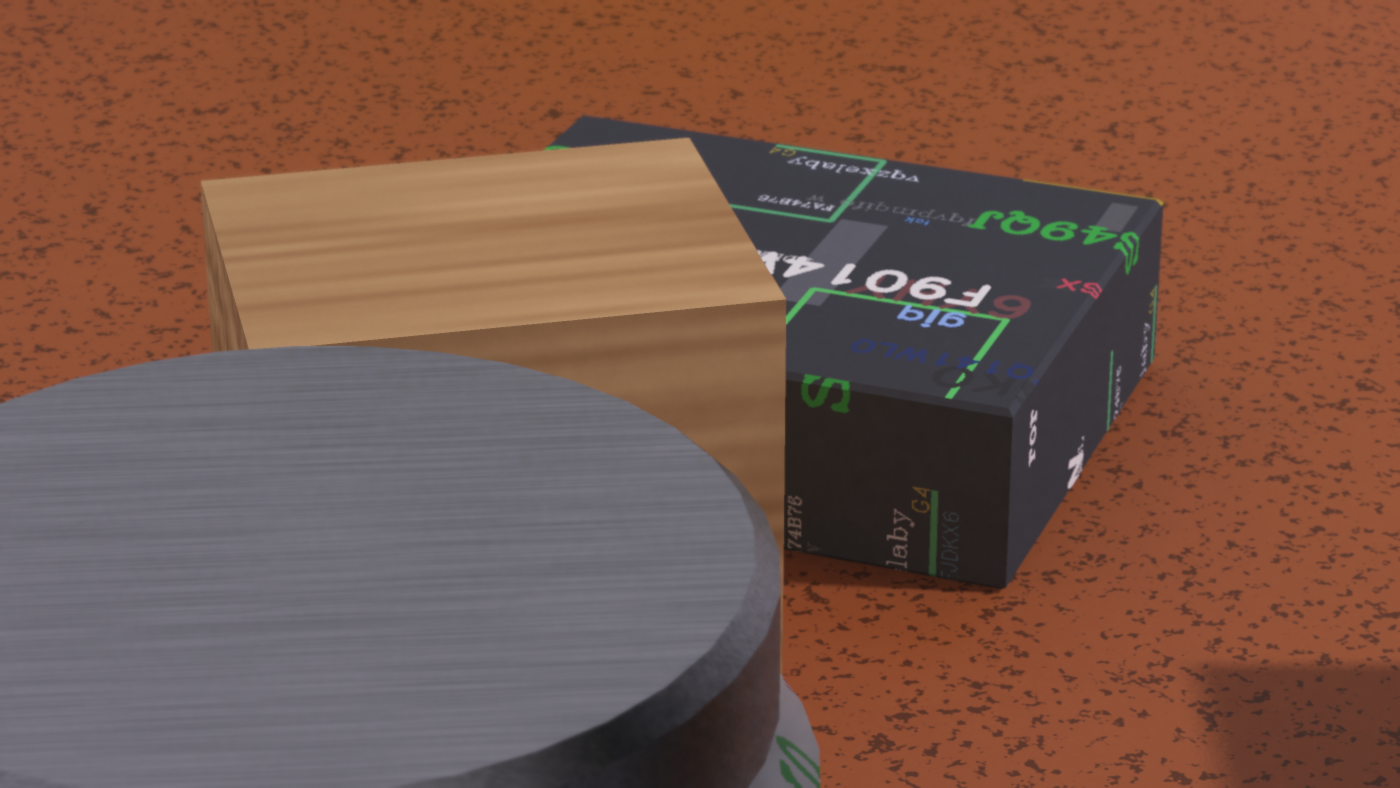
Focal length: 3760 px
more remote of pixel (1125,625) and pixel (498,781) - Pixel (1125,625)
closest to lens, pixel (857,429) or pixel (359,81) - Pixel (857,429)
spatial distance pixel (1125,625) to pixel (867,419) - 4 cm
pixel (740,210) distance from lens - 52 cm
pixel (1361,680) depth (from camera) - 46 cm
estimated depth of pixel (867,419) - 47 cm
